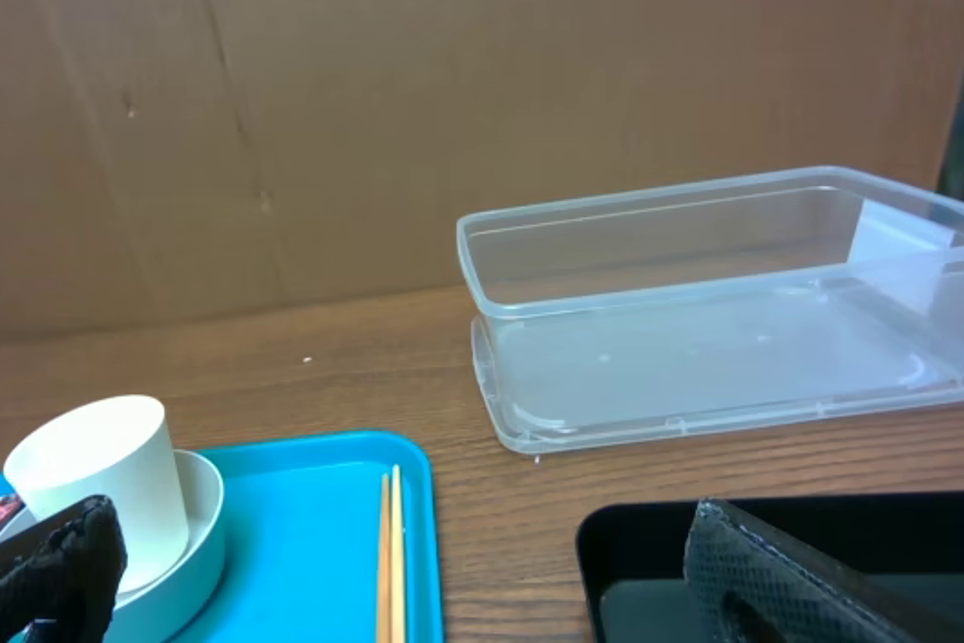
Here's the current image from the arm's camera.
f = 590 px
(1) One statement says the bowl located at <157, 607> is right of the image centre; another says it is left. Which should be accepted, the second or the first?
Solution: the second
(2) If the camera panned right, would the small white cup located at <61, 457>'s distance from the centre of the view grow?
Solution: yes
(3) With pixel x growing to the right, is the gripper's x-coordinate smaller or larger than the small white cup located at <61, 457>'s in the camera image?
Solution: larger
